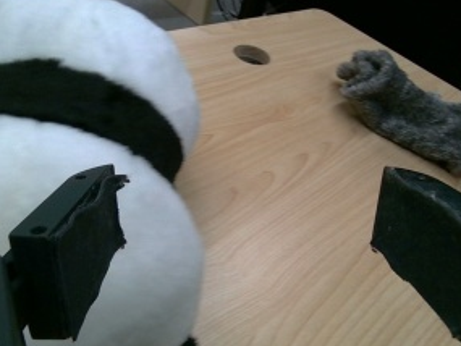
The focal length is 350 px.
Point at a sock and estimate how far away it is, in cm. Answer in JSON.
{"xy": [411, 112], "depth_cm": 37.7}
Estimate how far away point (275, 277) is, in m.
0.238
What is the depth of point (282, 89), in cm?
40.5
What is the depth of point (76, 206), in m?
0.074
